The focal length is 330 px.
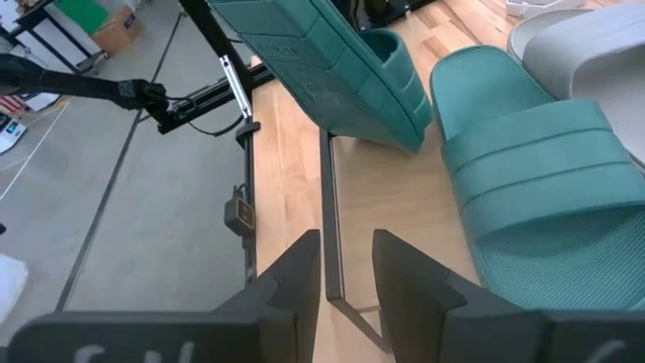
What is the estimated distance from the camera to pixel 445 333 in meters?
0.059

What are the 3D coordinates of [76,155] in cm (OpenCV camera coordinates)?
(-258.6, -29.5, 344.6)

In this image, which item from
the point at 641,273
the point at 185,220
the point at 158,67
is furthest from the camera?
the point at 158,67

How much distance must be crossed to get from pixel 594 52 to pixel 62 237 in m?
3.239

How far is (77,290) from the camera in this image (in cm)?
206.8

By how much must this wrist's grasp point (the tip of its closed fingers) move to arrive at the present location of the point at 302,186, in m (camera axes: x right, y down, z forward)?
(-0.039, -0.014, 0.453)

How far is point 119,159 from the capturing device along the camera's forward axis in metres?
2.954

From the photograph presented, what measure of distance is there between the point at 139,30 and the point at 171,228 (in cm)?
482.3

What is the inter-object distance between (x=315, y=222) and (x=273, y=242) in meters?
0.075

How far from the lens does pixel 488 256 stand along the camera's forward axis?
0.684 feet

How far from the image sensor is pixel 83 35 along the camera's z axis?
4.991 metres

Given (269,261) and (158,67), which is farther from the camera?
(158,67)

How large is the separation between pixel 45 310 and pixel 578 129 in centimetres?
281.7

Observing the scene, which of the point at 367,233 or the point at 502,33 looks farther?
the point at 502,33

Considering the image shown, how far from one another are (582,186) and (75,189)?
3.674 m

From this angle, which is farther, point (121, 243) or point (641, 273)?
point (121, 243)

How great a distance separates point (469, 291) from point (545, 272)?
0.548 ft

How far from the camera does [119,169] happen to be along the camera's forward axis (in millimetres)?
2838

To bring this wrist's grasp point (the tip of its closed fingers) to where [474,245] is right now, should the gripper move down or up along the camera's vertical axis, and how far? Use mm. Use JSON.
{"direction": "down", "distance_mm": 23}

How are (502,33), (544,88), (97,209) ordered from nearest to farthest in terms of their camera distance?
(544,88)
(502,33)
(97,209)

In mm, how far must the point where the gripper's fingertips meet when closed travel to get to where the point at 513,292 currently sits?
141

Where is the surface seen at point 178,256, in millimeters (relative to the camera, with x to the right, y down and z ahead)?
(-811, 421, 1882)

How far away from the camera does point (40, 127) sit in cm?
458.2

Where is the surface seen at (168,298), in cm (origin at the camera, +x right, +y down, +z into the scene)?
(-79.4, 60.8, 171.5)

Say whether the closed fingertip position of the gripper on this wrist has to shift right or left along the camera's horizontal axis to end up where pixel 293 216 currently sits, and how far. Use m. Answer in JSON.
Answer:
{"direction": "left", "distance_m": 0.052}

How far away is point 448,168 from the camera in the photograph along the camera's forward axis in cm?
24.2

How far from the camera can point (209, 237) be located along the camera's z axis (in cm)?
187.0
